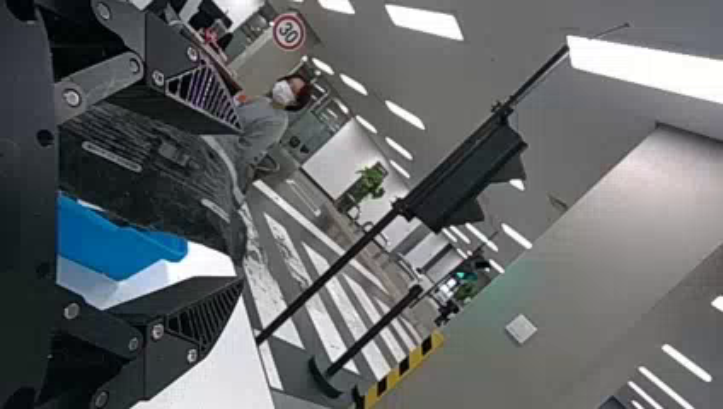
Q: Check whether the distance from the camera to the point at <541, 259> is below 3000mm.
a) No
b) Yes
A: b)
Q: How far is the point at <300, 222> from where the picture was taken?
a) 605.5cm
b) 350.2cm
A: a)
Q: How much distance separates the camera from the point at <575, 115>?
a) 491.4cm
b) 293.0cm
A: b)
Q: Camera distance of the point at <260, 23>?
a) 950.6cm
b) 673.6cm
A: b)
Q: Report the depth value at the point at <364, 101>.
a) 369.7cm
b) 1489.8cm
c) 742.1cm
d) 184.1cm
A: c)
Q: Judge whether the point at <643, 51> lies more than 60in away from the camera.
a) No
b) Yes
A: b)
